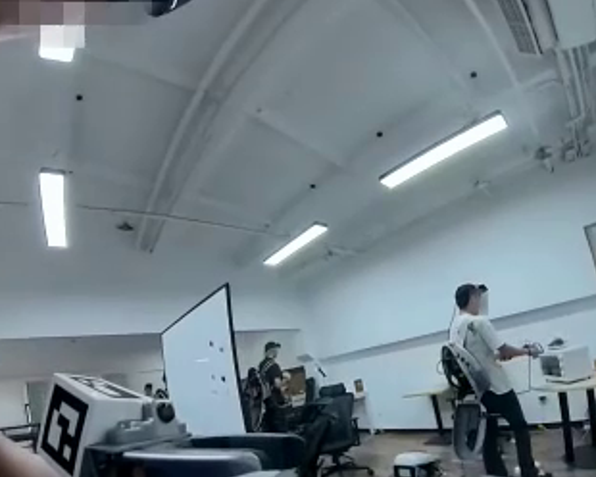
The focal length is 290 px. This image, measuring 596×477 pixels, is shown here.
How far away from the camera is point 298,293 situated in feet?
18.618

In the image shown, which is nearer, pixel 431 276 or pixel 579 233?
pixel 579 233

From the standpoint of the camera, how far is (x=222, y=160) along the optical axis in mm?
3319

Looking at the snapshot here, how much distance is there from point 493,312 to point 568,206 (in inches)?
61.93

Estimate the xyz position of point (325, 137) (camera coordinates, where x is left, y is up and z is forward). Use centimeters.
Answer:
(-25.5, 104.2, 311.2)

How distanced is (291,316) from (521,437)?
4.429 metres

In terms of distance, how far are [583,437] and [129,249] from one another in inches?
243.74

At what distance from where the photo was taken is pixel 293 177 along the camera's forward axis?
3.647 metres

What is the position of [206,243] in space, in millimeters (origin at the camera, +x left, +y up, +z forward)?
(1407, -39, 4715)

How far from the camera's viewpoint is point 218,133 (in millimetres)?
2839

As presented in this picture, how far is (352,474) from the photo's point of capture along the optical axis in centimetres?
244.5

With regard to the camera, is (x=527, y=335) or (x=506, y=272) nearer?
(x=527, y=335)

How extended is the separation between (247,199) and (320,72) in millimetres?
1861

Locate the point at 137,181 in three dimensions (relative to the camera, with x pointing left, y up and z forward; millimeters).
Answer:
(1850, 723, 3478)

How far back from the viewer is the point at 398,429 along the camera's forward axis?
363.1 cm

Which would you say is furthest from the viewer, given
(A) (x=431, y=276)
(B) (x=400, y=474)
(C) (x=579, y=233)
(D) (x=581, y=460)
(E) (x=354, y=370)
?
(E) (x=354, y=370)

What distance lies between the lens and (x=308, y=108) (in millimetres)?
2814

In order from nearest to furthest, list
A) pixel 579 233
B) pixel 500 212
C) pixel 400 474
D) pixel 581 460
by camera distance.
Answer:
pixel 581 460 < pixel 400 474 < pixel 579 233 < pixel 500 212

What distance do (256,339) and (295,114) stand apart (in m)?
3.822

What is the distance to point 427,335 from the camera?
3659 millimetres

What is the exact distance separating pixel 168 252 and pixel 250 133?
2510 mm

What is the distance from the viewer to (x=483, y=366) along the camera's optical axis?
1628mm
